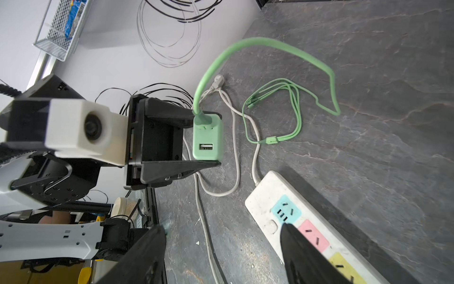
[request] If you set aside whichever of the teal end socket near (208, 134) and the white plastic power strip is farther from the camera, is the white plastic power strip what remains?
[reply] no
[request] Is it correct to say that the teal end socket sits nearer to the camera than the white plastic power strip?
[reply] yes
